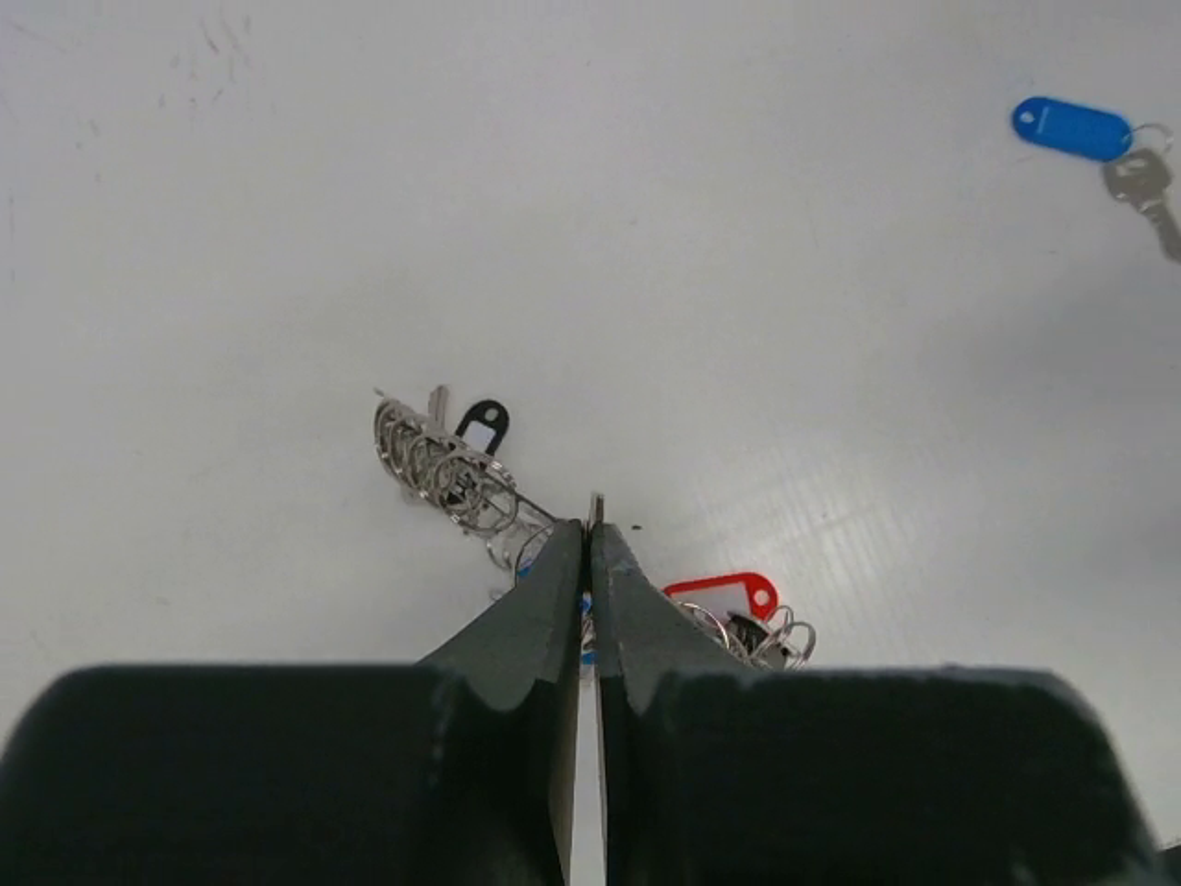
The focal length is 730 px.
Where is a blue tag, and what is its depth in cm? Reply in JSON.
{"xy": [1056, 124], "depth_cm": 30.5}
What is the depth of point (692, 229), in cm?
31.5
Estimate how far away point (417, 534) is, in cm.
30.5
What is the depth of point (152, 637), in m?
0.309
